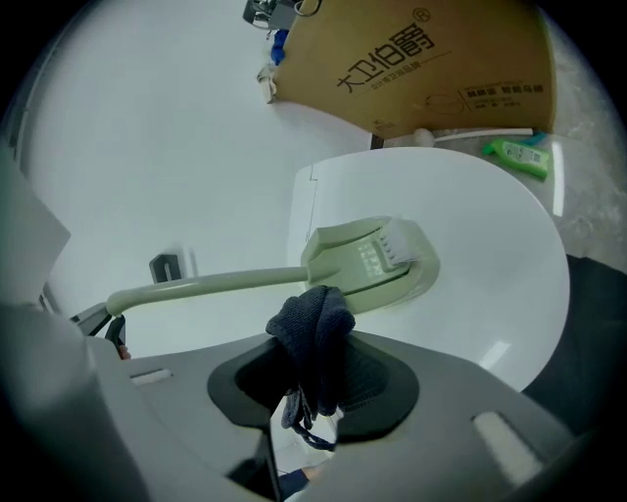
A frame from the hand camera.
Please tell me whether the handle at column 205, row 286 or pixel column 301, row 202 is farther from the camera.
It would be pixel column 301, row 202.
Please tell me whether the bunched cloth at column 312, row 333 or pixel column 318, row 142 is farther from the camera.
It would be pixel column 318, row 142.
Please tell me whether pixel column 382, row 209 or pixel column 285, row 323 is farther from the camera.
It would be pixel column 382, row 209.
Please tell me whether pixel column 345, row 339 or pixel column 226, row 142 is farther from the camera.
It would be pixel column 226, row 142.
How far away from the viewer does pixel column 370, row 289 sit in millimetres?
129 mm, roughly.
